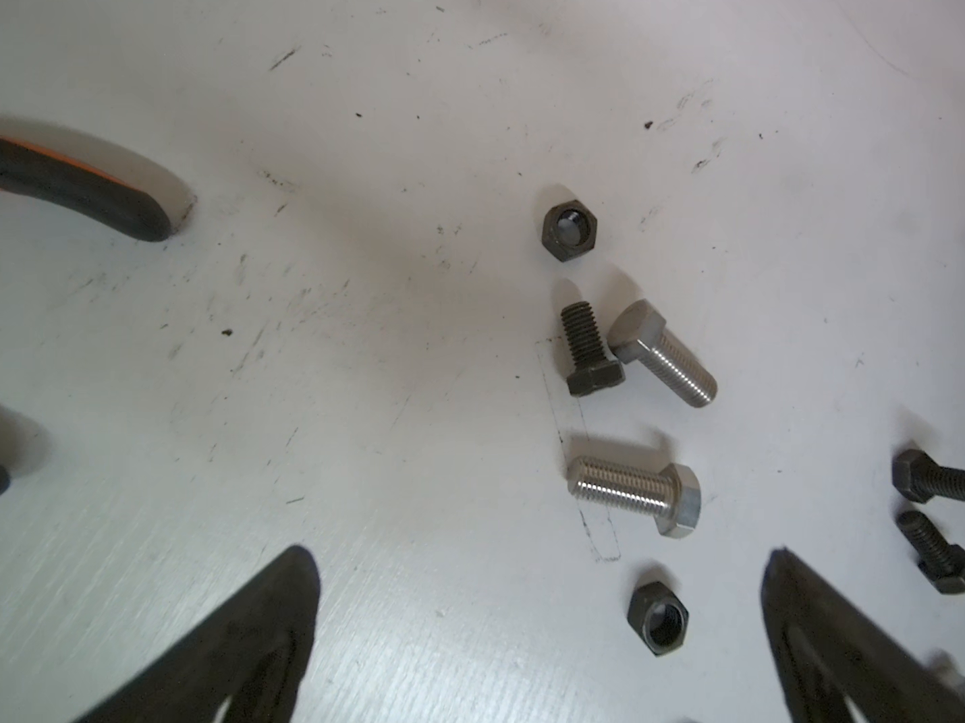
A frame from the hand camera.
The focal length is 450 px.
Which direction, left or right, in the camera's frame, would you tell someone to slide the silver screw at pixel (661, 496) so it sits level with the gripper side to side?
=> left
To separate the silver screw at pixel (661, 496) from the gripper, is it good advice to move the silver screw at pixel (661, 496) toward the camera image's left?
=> no
